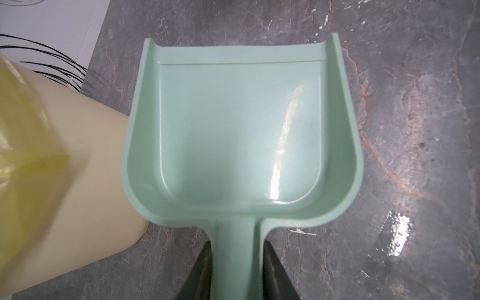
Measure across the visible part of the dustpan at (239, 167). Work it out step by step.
True size: about 13.5 cm
Edge pixels: (121, 171), (363, 164)
Size in the image = sqrt((363 - 121)^2 + (171 - 164)^2) = 242 px
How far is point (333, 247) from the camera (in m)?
0.167
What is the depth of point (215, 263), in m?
0.079
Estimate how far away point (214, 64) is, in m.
0.134
